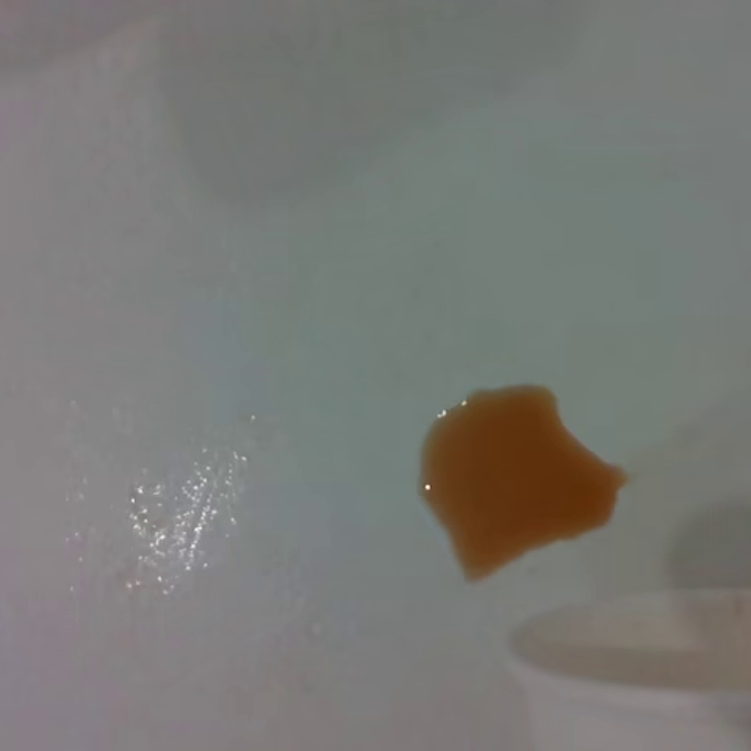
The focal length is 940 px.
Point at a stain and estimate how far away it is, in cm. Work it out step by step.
Location: (512, 474)
Opposite edges: (474, 392), (554, 541)
Size in the image = sqrt((554 - 474)^2 + (541 - 392)^2) = 169 px
Physical size ≈ 3.9 cm
Depth = focal length * physical size / size in the image = 940 * 3.9 / 169 = 21.7 cm
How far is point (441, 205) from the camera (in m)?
0.23
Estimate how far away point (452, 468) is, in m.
0.22
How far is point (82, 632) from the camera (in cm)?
20.7
